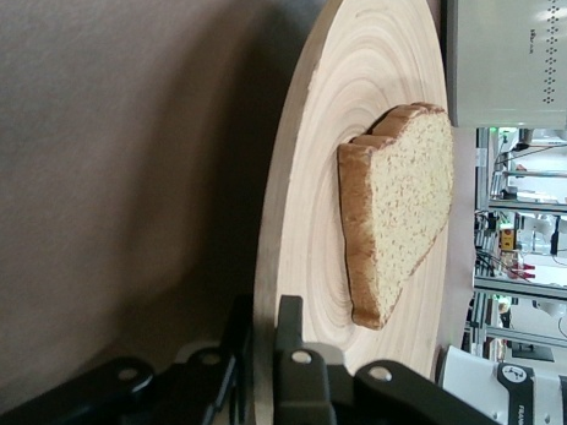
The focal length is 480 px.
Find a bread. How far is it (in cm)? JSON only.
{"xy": [397, 165], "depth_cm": 26.4}
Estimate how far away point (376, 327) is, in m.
0.268
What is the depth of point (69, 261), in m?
0.126
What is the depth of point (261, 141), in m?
0.218
